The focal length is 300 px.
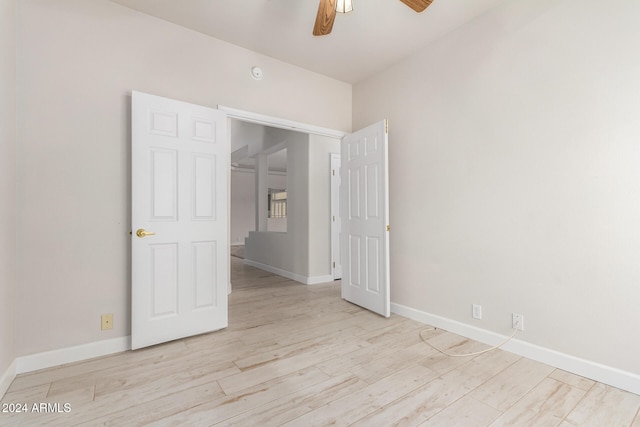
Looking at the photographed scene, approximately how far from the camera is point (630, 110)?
1843 millimetres

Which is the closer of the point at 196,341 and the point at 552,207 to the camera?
the point at 552,207

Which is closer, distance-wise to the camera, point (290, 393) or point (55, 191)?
point (290, 393)

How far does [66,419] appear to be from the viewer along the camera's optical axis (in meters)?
1.58

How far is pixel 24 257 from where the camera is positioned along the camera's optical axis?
208cm

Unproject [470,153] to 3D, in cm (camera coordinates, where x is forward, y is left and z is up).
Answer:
(263, -132, 53)

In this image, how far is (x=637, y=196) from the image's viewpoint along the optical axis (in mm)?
1815

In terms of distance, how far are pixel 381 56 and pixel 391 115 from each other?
24.4 inches

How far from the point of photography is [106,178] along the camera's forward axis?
236 centimetres

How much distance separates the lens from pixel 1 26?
181 cm

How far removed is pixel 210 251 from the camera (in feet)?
9.01

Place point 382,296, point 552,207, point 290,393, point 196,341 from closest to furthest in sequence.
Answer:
1. point 290,393
2. point 552,207
3. point 196,341
4. point 382,296

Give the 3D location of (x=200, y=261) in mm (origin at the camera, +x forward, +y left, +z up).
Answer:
(2689, 1076, -432)

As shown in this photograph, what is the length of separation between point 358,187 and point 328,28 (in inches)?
67.5

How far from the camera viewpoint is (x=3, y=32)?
1.84m

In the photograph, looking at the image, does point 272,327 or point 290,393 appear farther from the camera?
point 272,327

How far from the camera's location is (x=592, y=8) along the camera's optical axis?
78.1 inches

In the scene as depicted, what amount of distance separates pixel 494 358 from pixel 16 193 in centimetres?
362

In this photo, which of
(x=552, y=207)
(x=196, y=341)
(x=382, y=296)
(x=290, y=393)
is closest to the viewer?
(x=290, y=393)

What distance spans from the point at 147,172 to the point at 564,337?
3351 millimetres

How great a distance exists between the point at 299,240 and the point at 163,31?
3.31 metres

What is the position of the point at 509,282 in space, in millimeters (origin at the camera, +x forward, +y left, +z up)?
(2375, -1507, -549)

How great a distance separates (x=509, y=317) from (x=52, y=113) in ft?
12.5
